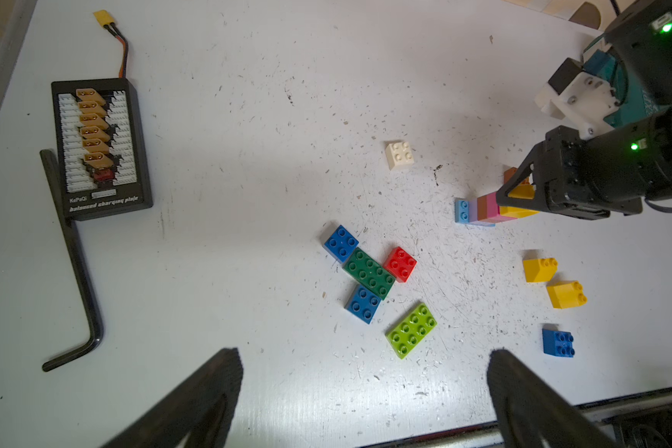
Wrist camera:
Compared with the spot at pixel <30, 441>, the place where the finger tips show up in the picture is higher.
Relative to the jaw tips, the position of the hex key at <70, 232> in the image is higher.
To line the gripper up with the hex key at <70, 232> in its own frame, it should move 297 millimeters left and 41 millimeters down.
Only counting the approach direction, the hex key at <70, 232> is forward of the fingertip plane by 162 millimeters.
